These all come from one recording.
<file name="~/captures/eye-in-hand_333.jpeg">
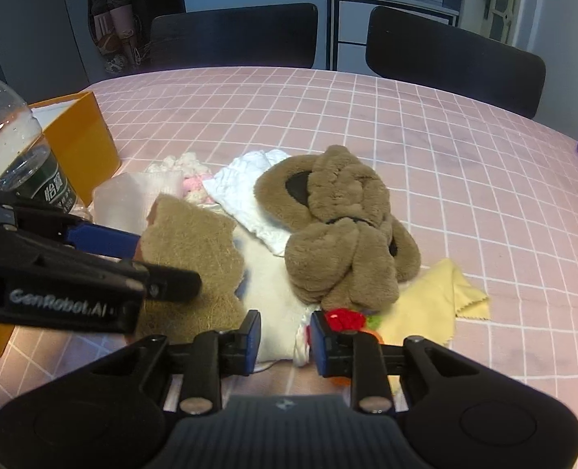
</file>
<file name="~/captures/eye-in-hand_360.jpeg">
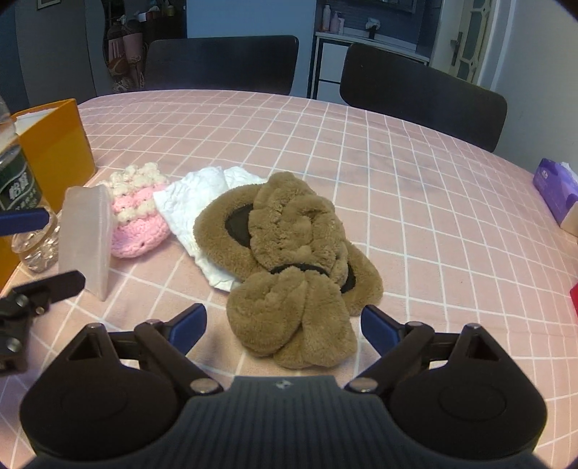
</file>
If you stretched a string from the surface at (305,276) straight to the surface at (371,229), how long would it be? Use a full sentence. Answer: The segment joining the surface at (305,276) and the surface at (371,229) has a length of 4.9 inches.
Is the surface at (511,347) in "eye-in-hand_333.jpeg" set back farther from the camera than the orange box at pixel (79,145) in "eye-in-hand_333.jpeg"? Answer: No
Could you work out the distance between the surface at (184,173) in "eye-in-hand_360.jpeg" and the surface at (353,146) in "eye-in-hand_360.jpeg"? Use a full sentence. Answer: Between the surface at (184,173) in "eye-in-hand_360.jpeg" and the surface at (353,146) in "eye-in-hand_360.jpeg", the distance is 8.8 inches.
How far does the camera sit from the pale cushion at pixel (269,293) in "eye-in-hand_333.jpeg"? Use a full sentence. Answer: The distance between the lens and the pale cushion at pixel (269,293) in "eye-in-hand_333.jpeg" is 8.7 inches.
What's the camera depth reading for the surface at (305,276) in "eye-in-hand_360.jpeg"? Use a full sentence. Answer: The distance from the camera to the surface at (305,276) in "eye-in-hand_360.jpeg" is 5.7 inches.
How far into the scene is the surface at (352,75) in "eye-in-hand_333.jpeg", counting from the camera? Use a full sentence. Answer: Along the camera's viewing axis, the surface at (352,75) in "eye-in-hand_333.jpeg" is 18.9 inches out.
